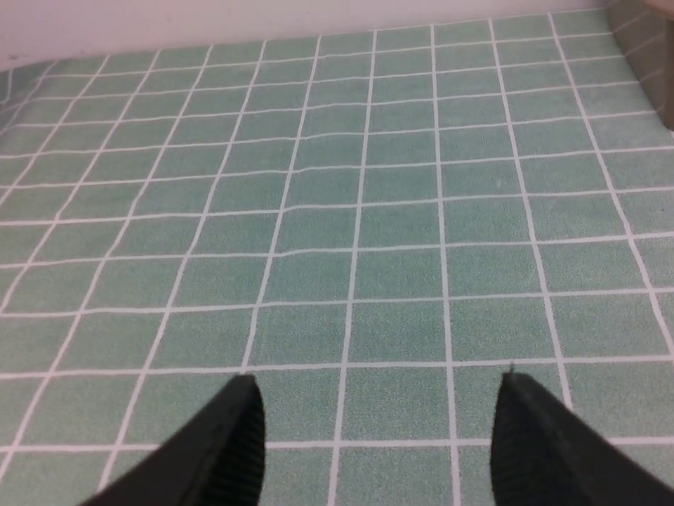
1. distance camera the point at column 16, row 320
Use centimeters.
32.8 centimeters
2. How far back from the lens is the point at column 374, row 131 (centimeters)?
41.9 centimeters
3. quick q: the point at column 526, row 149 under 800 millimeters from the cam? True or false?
true
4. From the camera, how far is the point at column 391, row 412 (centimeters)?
25.9 centimeters
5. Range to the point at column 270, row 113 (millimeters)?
452 millimeters
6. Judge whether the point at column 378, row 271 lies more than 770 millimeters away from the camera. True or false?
false
